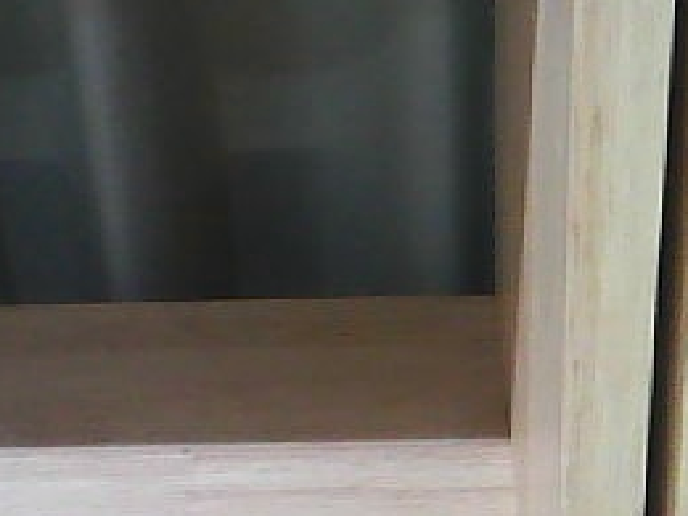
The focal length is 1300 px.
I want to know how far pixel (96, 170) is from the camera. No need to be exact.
65 centimetres

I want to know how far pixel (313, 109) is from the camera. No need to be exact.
63 centimetres

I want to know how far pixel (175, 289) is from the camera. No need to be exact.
66 centimetres

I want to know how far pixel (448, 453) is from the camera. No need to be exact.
46 centimetres

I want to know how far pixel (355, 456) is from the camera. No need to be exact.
46 centimetres

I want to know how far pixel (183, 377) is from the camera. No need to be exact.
52 centimetres

